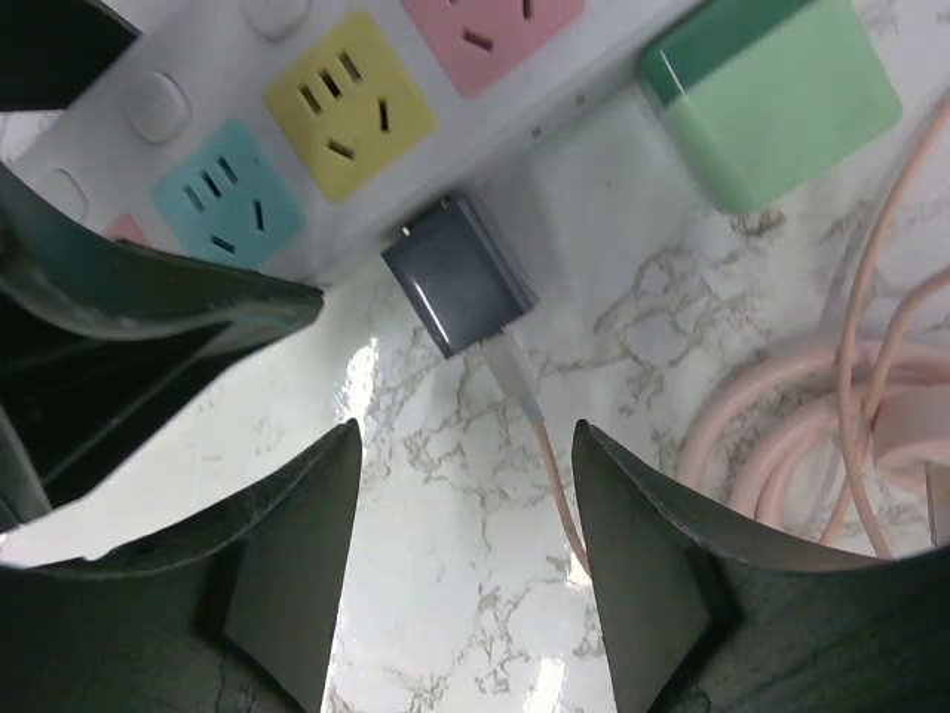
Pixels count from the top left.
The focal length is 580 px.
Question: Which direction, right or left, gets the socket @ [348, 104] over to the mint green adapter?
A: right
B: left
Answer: A

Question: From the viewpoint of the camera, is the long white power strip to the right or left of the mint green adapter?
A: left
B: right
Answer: A

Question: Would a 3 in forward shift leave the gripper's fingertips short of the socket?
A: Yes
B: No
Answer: B

